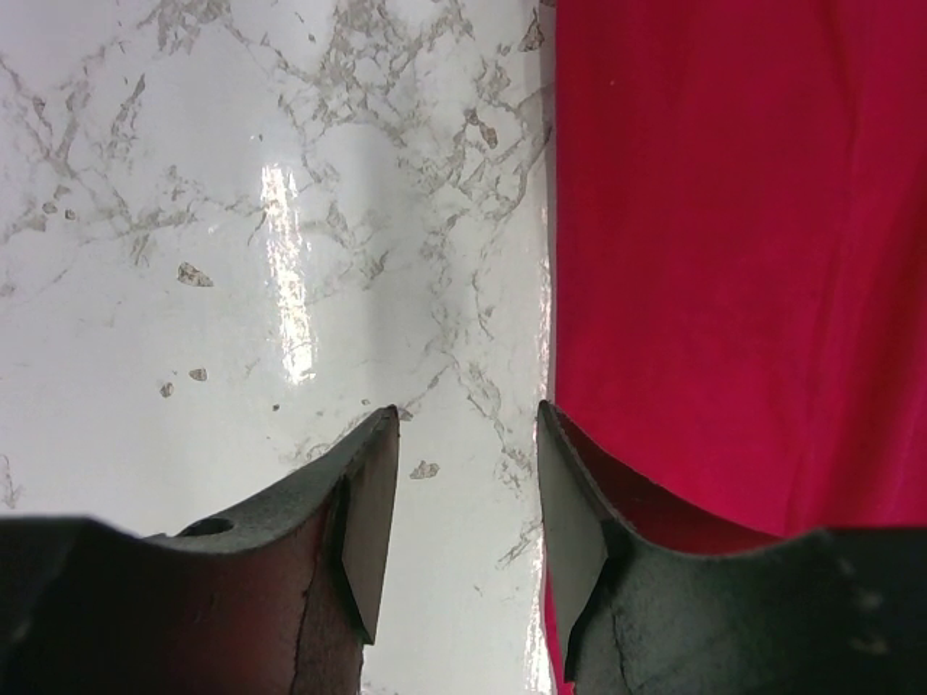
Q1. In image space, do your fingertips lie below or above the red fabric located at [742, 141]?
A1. In the photo, the fingertips are below the red fabric located at [742, 141].

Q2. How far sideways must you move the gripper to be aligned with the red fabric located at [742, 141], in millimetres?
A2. Something like 89 millimetres right.

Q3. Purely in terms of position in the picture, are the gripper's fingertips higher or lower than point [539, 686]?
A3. The gripper's fingertips are higher in the picture.

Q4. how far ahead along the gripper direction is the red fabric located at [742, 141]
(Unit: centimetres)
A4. Still 8.6 centimetres.

